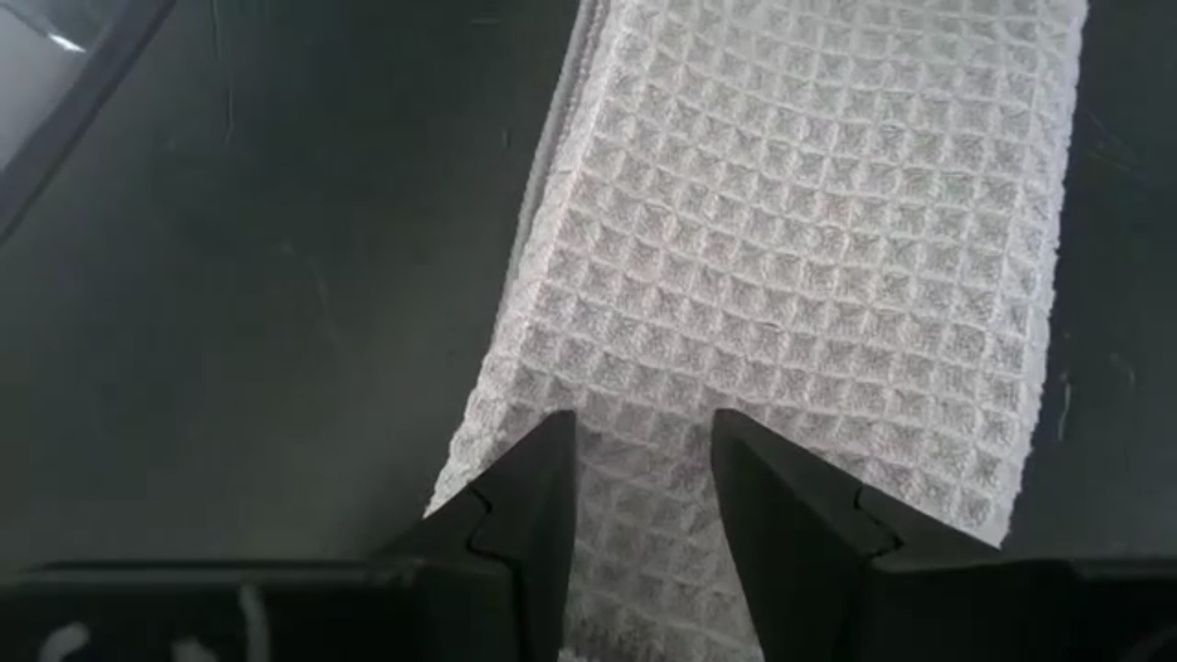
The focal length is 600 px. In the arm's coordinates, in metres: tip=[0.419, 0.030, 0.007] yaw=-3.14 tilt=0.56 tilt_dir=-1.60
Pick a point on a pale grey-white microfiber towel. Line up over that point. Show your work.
Pale grey-white microfiber towel: pixel (791, 241)
Where the gripper would land: (646, 441)
Error right in the image ≈ 0.031 m
Error up in the image ≈ 0.040 m
Image right, in the arm's axes = (cos(yaw), sin(yaw)) = (cos(-3.14), sin(-3.14)) = (-1.000, -0.002)
Image up, in the arm's axes = (-sin(yaw), cos(yaw)) = (0.002, -1.000)
Move = error right × image right + error up × image up = 0.031 × (-1.000, -0.002) + 0.040 × (0.002, -1.000) = (-0.031, -0.040) m
New position = tip + move = (0.419, 0.030) + (-0.031, -0.040) = (0.388, -0.010) m
Length of the move = √((-0.031)² + (-0.040)²) = 0.051 m
Lined up to begin with (within 0.02 m)? 0.051 ≥ 0.02, so no
